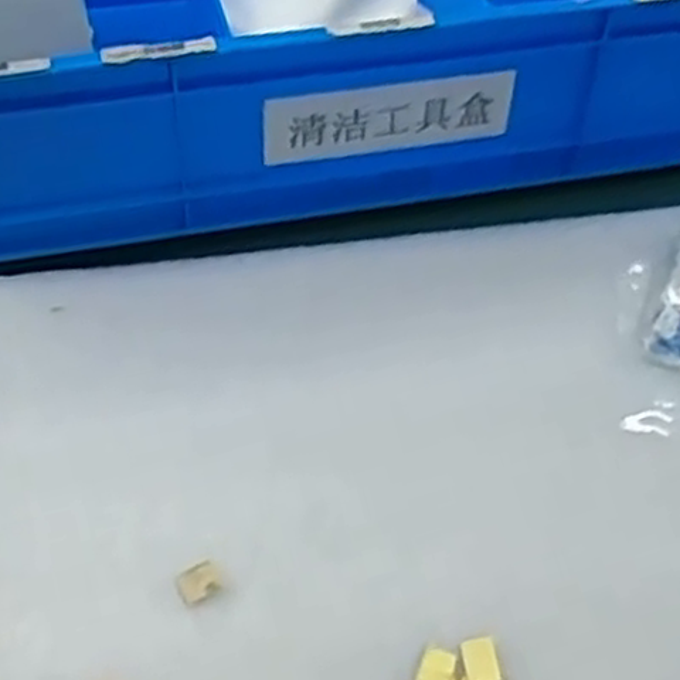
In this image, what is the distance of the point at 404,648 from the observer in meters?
0.31

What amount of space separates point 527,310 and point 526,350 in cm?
1.9

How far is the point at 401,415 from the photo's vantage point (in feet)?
1.17

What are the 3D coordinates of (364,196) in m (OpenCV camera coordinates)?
(0.010, -0.061, 0.438)

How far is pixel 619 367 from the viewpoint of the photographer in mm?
377

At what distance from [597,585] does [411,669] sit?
0.06 metres

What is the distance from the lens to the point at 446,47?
386 mm

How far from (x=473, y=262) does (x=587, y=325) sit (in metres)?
0.05

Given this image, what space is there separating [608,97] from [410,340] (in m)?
0.14

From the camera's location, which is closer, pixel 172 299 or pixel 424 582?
pixel 424 582

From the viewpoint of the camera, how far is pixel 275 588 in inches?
12.54

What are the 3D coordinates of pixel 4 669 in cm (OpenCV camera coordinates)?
(-9.8, 9.6, 30.1)

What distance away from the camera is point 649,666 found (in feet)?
1.00

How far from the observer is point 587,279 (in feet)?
1.32

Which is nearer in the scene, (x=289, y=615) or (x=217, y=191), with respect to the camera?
(x=289, y=615)

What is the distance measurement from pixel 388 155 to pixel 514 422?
13.2 cm

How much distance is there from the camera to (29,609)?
1.028 ft

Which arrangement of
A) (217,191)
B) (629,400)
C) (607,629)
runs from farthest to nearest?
(217,191) → (629,400) → (607,629)

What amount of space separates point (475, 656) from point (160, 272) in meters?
0.19

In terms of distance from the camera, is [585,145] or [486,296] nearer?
[486,296]

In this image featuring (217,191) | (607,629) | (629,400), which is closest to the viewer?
(607,629)

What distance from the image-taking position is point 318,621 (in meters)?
0.31

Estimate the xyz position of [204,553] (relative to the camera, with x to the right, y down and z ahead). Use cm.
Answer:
(-4.3, 6.7, 32.5)
